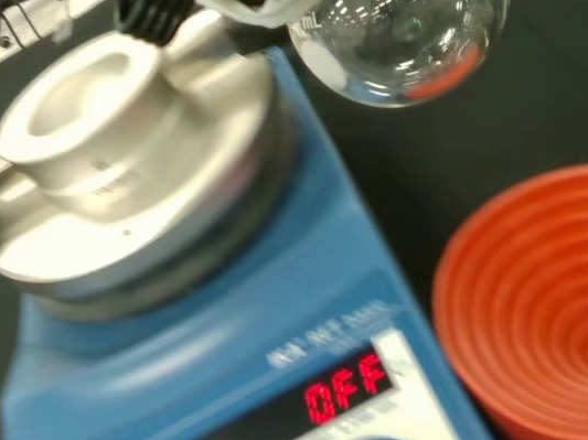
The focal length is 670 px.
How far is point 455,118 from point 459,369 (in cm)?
17.8

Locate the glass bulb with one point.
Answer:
(401,21)

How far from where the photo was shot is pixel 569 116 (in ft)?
1.025

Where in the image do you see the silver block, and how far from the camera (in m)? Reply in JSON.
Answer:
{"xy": [113, 178], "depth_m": 0.253}

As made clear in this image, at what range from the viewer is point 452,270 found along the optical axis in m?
0.223

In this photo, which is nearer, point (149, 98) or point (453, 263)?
point (453, 263)

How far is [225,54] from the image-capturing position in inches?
10.29

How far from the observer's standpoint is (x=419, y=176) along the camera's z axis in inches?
13.00

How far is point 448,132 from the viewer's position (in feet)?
1.121

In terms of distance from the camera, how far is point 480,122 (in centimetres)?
33.6

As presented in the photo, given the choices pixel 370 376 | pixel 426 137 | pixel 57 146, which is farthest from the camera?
pixel 426 137

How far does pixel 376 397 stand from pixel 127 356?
0.094 metres

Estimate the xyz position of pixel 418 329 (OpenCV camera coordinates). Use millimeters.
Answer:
(39, 34, 211)

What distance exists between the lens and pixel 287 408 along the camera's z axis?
0.702 feet

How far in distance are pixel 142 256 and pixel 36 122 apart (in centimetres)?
8.2

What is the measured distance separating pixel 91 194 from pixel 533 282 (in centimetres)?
16.3

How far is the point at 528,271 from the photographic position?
228 millimetres

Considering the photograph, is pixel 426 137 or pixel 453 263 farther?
pixel 426 137

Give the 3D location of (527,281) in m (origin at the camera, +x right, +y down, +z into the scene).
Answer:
(0.079, 0.021, 0.227)
